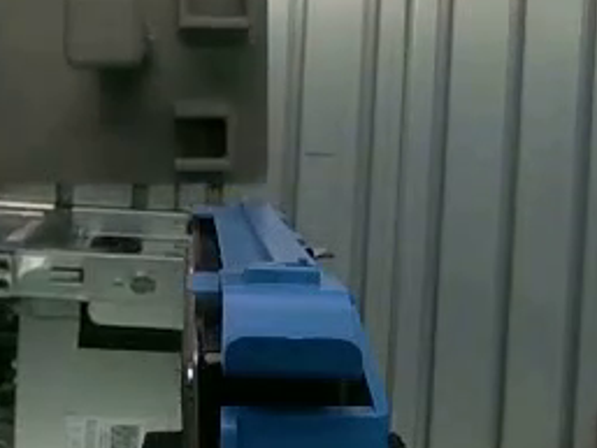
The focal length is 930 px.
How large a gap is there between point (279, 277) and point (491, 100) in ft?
1.299

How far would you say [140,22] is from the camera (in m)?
0.338

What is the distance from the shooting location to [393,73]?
0.503 metres

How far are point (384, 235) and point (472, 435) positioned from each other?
0.395 ft

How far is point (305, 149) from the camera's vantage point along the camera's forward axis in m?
0.500

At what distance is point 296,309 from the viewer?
0.124 m

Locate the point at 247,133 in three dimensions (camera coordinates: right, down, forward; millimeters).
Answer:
(-28, -49, 489)

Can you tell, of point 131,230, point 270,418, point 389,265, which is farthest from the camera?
point 389,265

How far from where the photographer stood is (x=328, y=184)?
0.504m

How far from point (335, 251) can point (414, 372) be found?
80mm

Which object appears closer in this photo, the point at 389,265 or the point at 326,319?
the point at 326,319

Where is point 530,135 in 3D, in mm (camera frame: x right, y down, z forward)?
(126, -49, 515)

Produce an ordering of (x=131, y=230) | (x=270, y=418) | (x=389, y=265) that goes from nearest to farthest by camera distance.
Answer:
(x=270, y=418) < (x=131, y=230) < (x=389, y=265)

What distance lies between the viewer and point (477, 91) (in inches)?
20.02

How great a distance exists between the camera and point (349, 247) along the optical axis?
0.509 meters

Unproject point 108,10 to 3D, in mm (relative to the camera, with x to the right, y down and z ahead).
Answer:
(-71, -80, 335)

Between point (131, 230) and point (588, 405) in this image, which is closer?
point (131, 230)

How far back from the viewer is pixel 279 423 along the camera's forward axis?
116mm

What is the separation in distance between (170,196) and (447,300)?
0.527 ft

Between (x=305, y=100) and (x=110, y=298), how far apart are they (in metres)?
0.209

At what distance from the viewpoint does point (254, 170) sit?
0.494 m

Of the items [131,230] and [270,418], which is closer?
[270,418]

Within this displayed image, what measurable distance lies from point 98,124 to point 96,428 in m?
0.189
